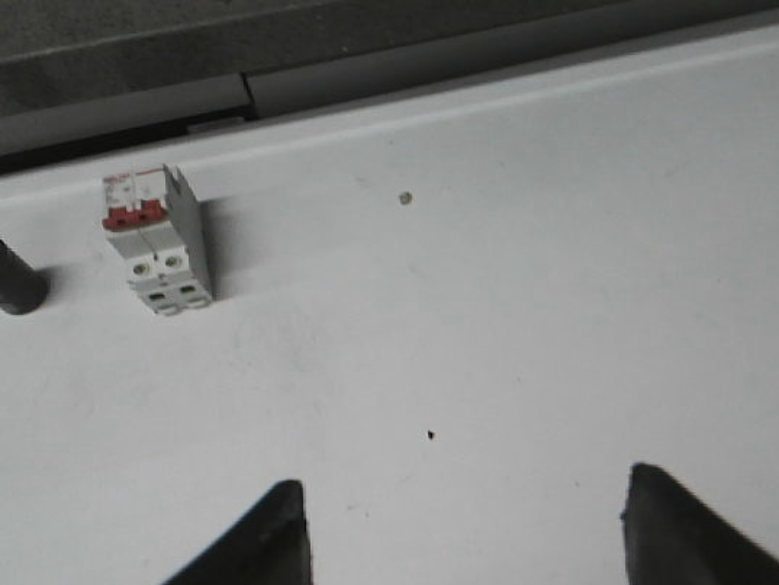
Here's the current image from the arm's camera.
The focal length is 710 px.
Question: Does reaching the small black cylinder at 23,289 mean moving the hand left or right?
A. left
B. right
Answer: A

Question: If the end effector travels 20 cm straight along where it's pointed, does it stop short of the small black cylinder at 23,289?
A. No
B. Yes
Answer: B

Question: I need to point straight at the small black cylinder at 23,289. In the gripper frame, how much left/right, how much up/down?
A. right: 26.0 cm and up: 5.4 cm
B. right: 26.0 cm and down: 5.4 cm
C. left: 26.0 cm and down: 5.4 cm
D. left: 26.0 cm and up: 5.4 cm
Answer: C

